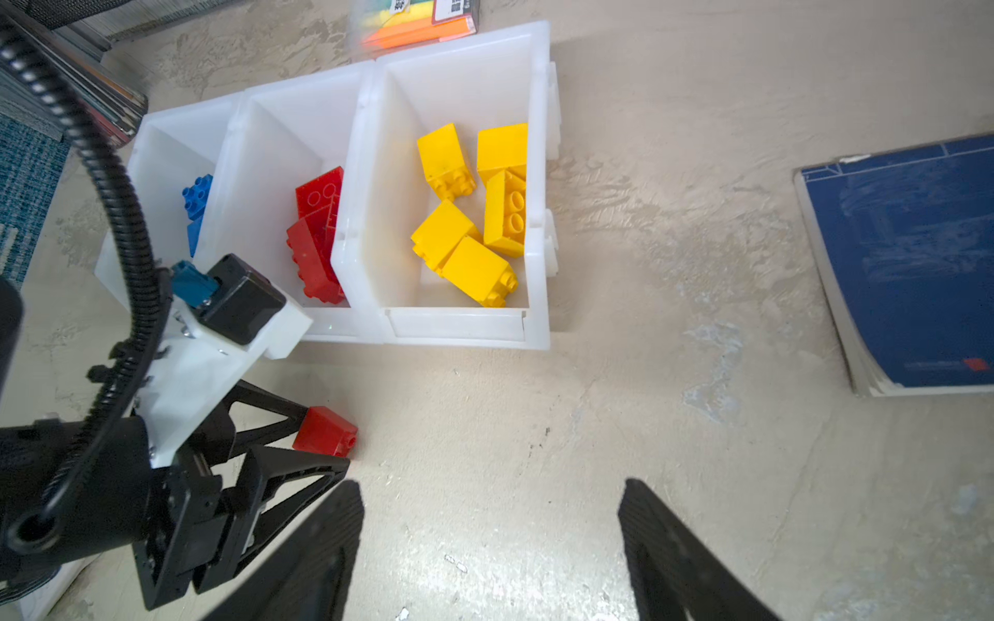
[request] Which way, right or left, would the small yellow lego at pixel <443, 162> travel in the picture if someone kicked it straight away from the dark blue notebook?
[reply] Left
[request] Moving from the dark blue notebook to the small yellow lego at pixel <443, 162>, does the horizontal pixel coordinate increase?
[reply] No
